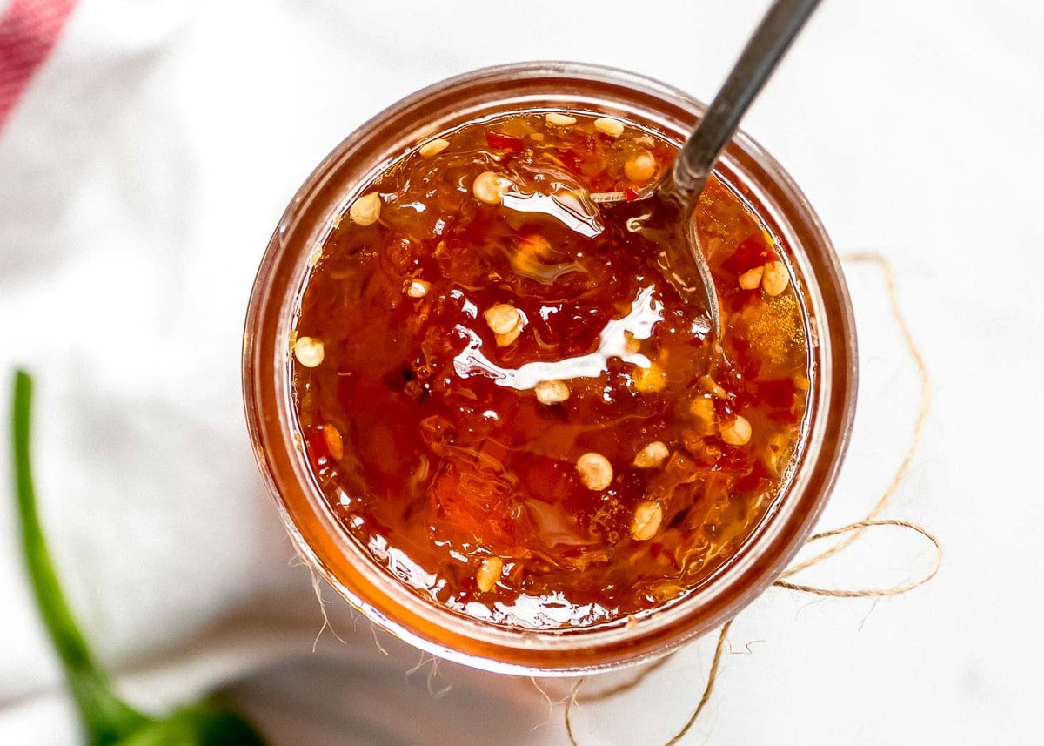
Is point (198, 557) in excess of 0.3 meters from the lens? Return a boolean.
false
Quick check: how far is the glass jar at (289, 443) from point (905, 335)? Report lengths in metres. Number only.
0.089
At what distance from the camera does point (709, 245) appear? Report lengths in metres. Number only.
0.184
